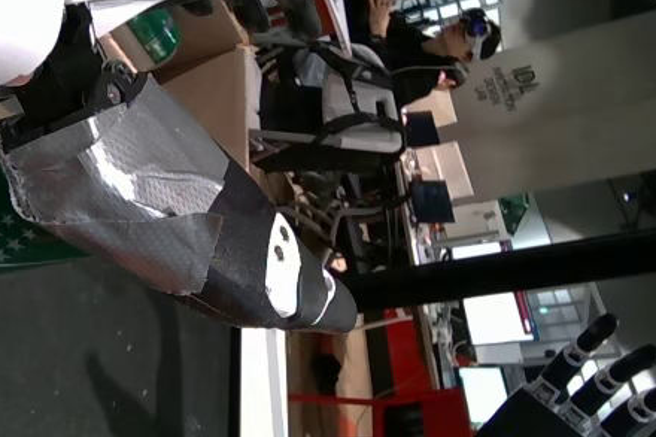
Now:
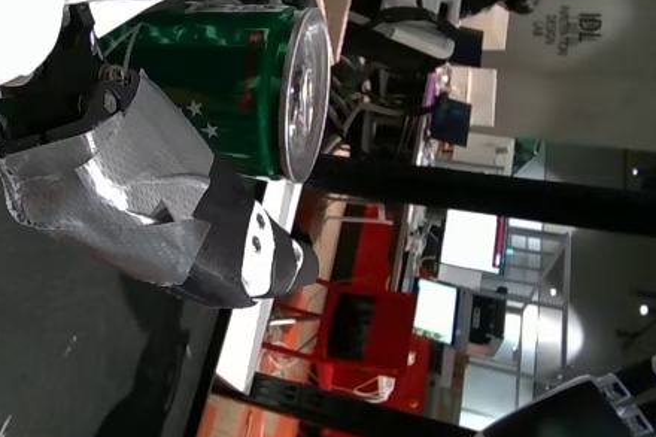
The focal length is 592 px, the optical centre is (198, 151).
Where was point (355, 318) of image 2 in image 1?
[407, 431]
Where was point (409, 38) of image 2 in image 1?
[357, 142]
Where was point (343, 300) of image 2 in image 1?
[390, 414]
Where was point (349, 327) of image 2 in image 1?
out of view
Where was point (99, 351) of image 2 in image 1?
out of view
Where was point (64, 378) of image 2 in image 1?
out of view
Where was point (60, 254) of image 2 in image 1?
out of view
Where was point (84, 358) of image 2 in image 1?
out of view
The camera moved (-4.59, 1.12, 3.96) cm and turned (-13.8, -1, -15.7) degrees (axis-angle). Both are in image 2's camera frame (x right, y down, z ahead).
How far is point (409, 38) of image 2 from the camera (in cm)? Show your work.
In image 1: (357, 142)
Lens distortion: small
Without the rotation = (357, 142) rotated by (13.8, 1, 15.7) degrees = (388, 44)
Shift in x = 388 - 409 = -21 px
Pixels from centre = 388 - 198 = 190 px
Depth = (focal length * move right - pixels from centre * move ahead) / shift = (592 * (-4.59) - 190 * 3.96) / (-21) = (-2717.28 - 752.4) / (-21) = -3469.68 / (-21) = 165.2 cm
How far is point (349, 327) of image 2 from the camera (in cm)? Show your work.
In image 1: out of view, so can't triangulate
Depth by eye ~ 253.0 cm
